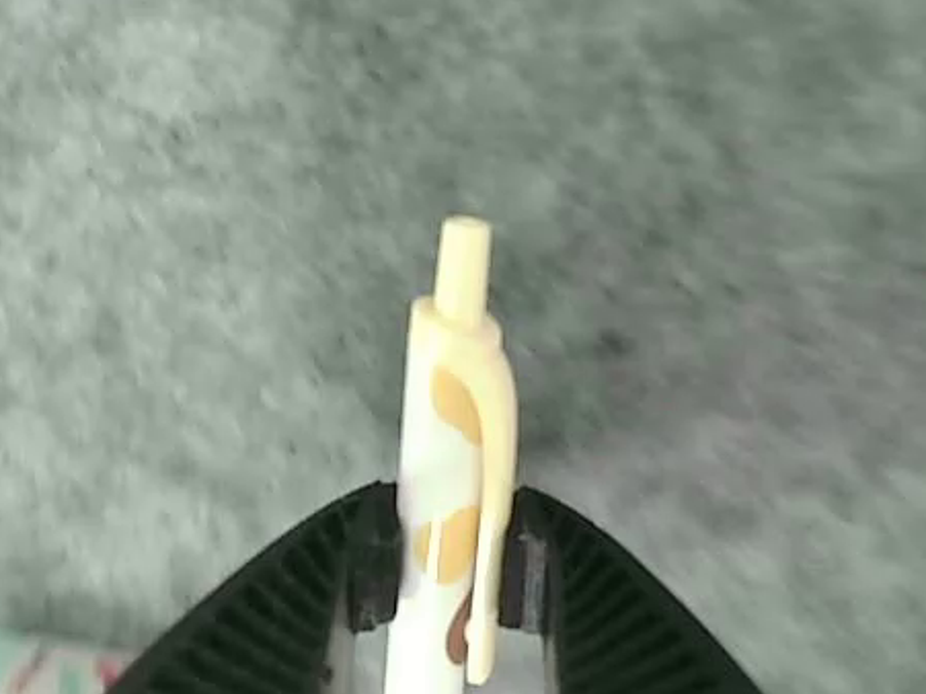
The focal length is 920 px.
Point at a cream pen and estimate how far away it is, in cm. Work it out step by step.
Position in the image: (450, 469)
Opposite edges: (403, 535), (503, 542)
Size in pixels = sqrt((503 - 403)^2 + (542 - 535)^2) = 100 px
True size ≈ 1.3 cm
Distance from the camera = focal length * true size / size in pixels = 920 * 1.3 / 100 = 12.0 cm
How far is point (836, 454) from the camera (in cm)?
12.9
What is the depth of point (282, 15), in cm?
10.7
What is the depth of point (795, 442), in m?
0.128
